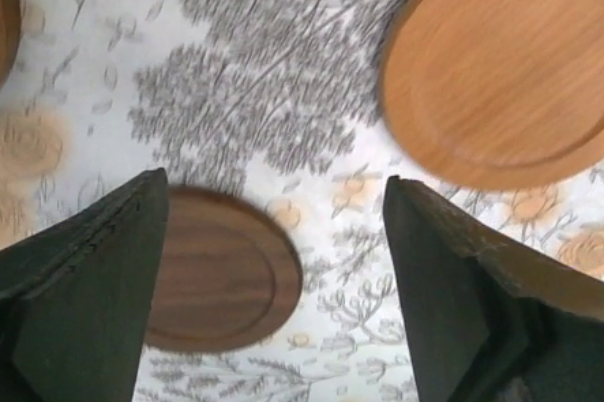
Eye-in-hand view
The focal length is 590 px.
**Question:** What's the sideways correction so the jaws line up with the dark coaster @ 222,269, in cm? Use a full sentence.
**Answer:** For the fingers to line up with the dark coaster @ 222,269, the hand should shift 2.2cm to the left.

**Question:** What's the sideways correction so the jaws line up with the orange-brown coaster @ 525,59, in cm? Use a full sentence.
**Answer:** For the fingers to line up with the orange-brown coaster @ 525,59, the hand should shift 7.7cm to the right.

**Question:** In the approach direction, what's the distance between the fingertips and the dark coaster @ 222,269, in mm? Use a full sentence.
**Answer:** In the pointing direction, the distance still to close between the jaws and the dark coaster @ 222,269 is 21mm.

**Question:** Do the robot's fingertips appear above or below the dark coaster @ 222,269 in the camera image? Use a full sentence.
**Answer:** The robot's fingertips appear above the dark coaster @ 222,269 in the camera image.

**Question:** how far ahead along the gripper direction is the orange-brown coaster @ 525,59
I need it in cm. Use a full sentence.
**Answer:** The forward distance from the fingertips along the gripper's pointing direction to the orange-brown coaster @ 525,59 is 5.0cm.

